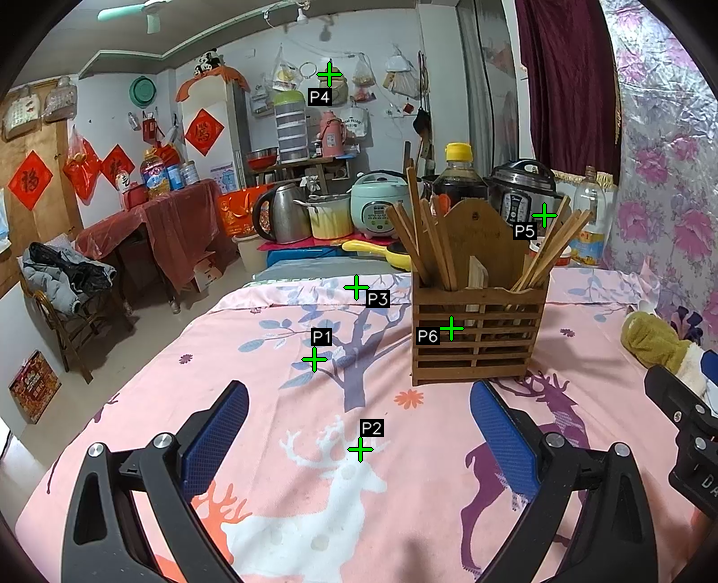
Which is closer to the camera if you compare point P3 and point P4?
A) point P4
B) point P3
B
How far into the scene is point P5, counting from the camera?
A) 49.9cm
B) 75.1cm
B
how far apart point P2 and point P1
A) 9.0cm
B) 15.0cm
B
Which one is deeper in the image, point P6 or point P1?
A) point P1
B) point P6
A
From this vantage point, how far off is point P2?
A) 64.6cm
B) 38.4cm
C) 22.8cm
C
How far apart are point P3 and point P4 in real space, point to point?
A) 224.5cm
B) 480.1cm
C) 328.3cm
A
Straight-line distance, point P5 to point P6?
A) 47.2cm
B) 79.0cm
B
